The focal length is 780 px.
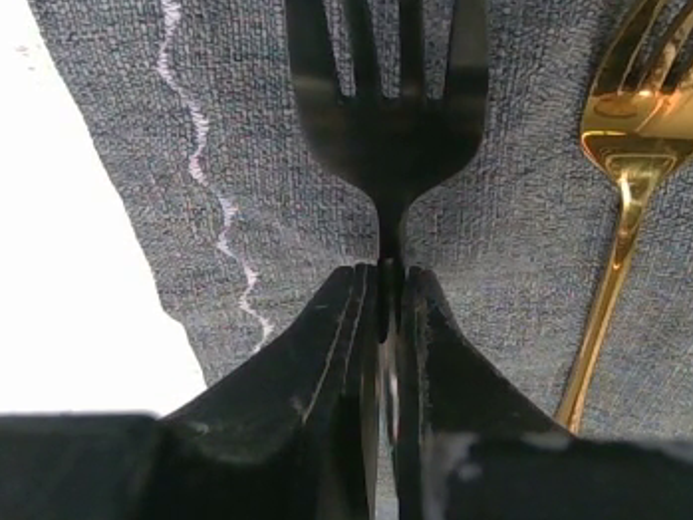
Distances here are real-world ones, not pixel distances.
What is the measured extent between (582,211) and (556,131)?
0.023m

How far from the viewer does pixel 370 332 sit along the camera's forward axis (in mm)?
114

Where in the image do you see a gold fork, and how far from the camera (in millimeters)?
(668, 98), 120 millimeters

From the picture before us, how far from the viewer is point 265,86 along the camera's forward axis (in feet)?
0.419

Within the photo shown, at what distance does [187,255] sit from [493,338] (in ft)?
0.240

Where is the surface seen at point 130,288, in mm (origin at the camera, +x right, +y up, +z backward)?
(-48, -6, -181)

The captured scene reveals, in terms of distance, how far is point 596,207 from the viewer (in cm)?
14.5

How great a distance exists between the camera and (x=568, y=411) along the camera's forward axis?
0.686ft

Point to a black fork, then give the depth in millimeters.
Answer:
(390, 137), 112 millimeters

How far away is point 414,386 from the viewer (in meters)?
0.091

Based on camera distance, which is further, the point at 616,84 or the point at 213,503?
the point at 616,84

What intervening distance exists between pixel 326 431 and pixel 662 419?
0.552ft

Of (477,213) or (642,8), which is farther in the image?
(477,213)

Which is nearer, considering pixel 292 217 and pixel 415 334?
pixel 415 334

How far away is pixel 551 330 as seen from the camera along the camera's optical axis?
0.595 ft

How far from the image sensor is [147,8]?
117 mm

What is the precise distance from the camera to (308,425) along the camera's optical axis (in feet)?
0.252

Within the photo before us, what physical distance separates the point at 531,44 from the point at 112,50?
0.066m

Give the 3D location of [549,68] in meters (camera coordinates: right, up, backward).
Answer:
(0.032, 0.030, -0.119)
